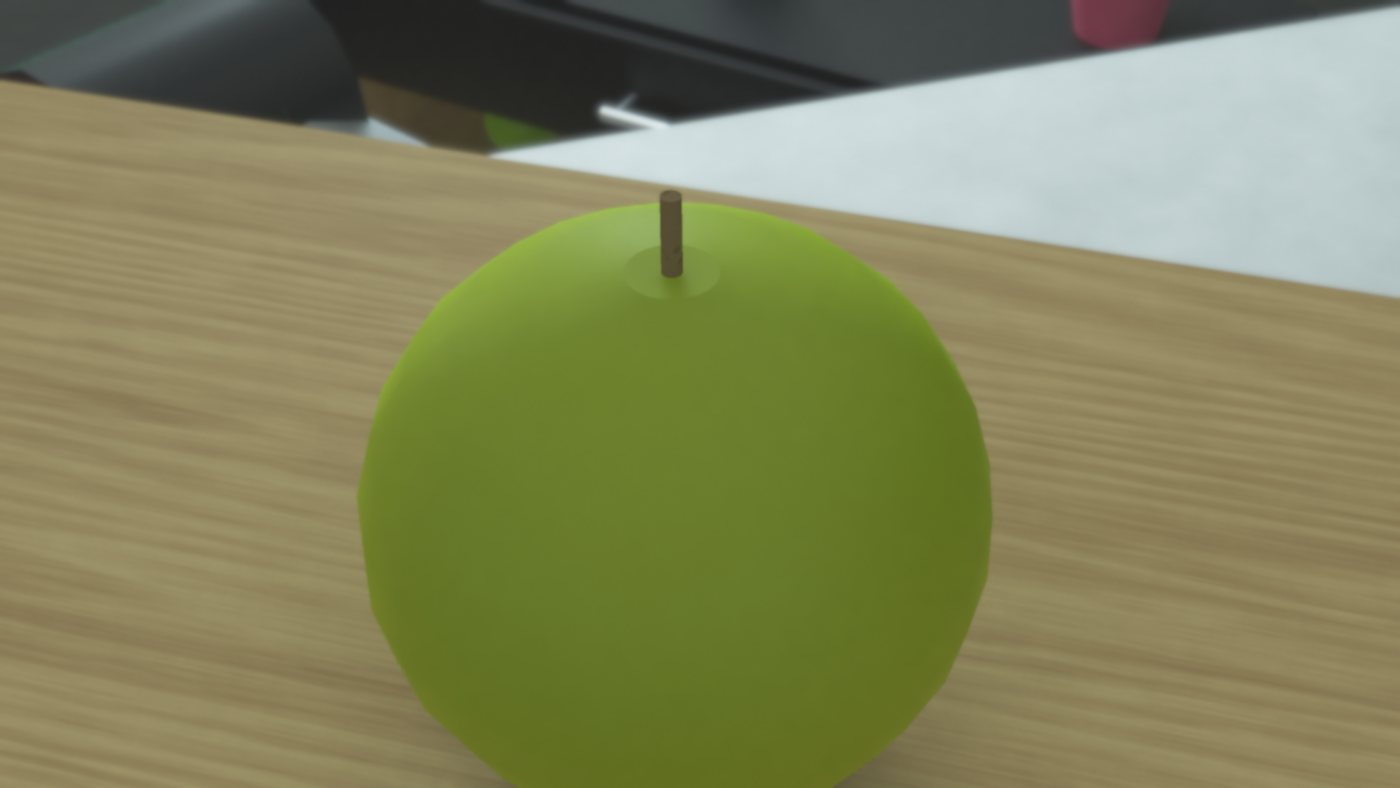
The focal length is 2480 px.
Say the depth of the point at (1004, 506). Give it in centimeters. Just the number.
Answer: 35.7
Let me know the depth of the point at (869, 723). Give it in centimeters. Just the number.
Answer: 28.1
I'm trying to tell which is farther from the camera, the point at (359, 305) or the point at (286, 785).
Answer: point at (359, 305)
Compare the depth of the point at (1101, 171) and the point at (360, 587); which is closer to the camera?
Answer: point at (360, 587)
